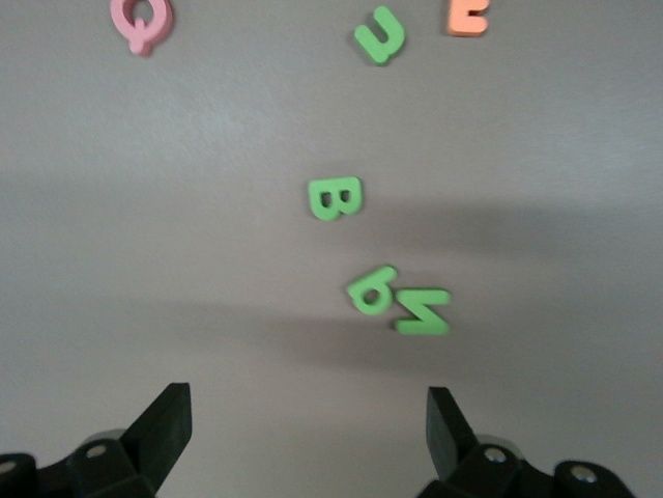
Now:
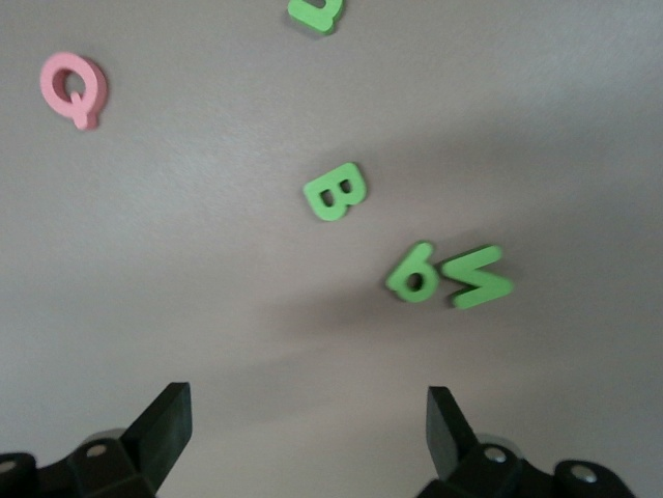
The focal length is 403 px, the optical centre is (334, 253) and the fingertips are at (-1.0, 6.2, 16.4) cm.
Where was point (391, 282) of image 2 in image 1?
[351, 289]
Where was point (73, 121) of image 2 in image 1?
[128, 43]
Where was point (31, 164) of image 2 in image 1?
[72, 63]
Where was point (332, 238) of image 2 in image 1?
[316, 233]
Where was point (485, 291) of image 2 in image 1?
[424, 325]
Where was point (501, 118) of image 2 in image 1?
[489, 191]
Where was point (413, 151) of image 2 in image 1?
[410, 189]
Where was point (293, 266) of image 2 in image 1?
[274, 245]
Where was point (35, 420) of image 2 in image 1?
out of view
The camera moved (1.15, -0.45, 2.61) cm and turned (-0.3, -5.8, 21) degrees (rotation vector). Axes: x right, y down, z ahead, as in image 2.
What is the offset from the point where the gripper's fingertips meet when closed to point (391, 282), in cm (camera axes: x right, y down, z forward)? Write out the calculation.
In image 1: (351, 289)
Lens distortion: small
Without the rotation = (351, 289) rotated by (0.3, 5.8, -21) degrees = (403, 271)
Shift in x = 403 - 391 = 12 px
Pixels from centre = 403 - 334 = 69 px
Depth = (focal length * move right - pixels from centre * move ahead) / shift = (403 * 1.15 - 69 * 2.61) / 12 = (463.45 - 180.09) / 12 = 283.36 / 12 = 23.6 cm
Right of the camera = (x - centre x) * depth / focal length = (391 - 334) * 23.6 / 403 = 3.3 cm
Down from the camera = (y - centre y) * depth / focal length = (282 - 253) * 23.6 / 403 = 1.7 cm
From the fingertips = (right, down, depth) - fingertips = (3.3, 1.7, 23.6) - (-1.0, 6.2, 16.4) = (4.3, -4.5, 7.2) cm
Is that point where the fingertips would close? no
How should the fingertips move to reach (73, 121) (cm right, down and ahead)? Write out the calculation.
In image 1: (128, 43)
Lens distortion: small
Without the rotation = (128, 43) rotated by (0.3, 5.8, -21) degrees = (118, 128)
Shift in x = 118 - 73 = 45 px
Pixels from centre = 118 - 334 = -216 px
Depth = (focal length * move right - pixels from centre * move ahead) / shift = (403 * 1.15 - (-216) * 2.61) / 45 = (463.45 - (-563.76)) / 45 = 1027.21 / 45 = 22.8 cm
Right of the camera ~ -15.0 cm
Down from the camera ~ -7.6 cm
From the fingertips = (right, down, depth) - fingertips = (-15.0, -7.6, 22.8) - (-1.0, 6.2, 16.4) = (-14.0, -13.8, 6.4) cm
Is that point where the fingertips would close? no
